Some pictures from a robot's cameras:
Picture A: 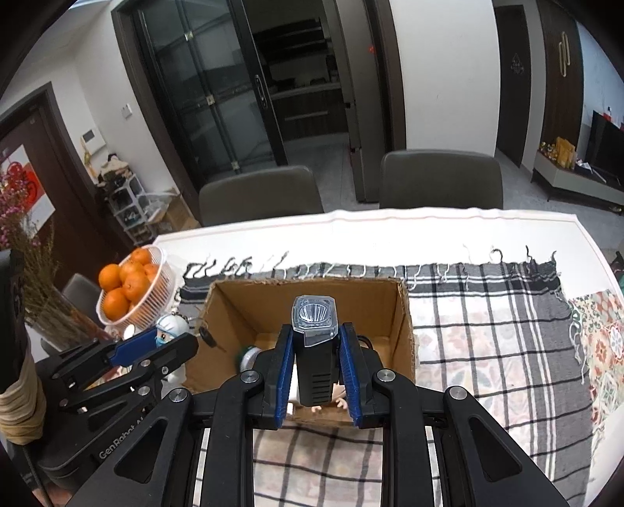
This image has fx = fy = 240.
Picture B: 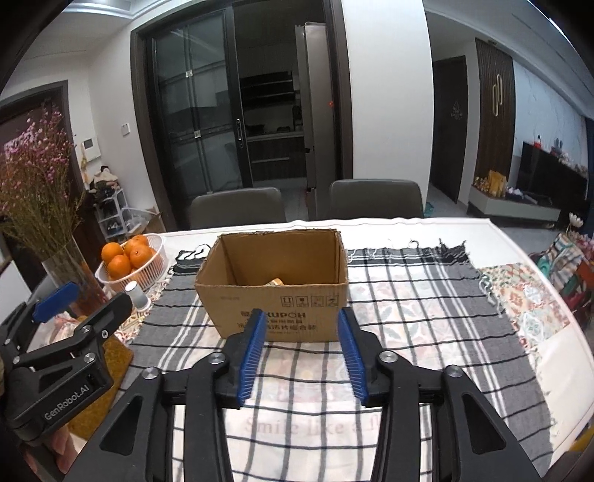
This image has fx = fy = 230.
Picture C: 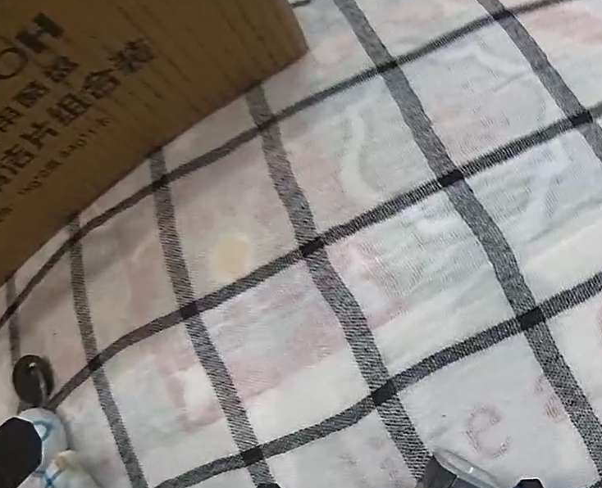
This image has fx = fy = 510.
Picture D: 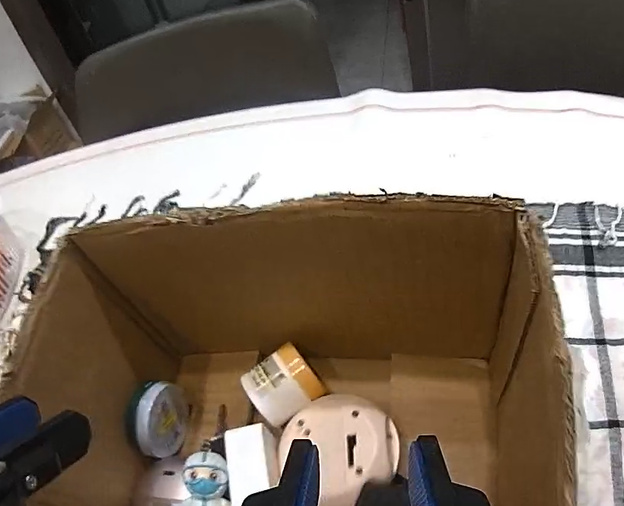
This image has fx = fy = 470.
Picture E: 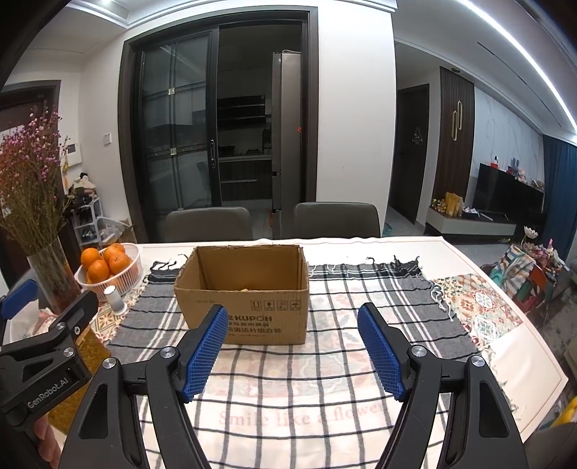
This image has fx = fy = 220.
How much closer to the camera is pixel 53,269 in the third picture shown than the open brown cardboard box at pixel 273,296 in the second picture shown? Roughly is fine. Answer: 10 cm
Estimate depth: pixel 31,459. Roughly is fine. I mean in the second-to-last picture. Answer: roughly 12 cm
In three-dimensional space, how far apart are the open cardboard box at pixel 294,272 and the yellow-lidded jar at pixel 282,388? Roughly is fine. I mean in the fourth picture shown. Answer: roughly 7 cm
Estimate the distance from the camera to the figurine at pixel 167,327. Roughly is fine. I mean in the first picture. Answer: roughly 15 cm
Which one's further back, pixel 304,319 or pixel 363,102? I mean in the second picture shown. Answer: pixel 363,102
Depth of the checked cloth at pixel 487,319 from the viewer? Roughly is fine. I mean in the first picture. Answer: roughly 32 cm
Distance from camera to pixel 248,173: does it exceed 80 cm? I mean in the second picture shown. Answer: yes
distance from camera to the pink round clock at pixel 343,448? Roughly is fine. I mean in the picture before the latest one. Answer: roughly 23 cm
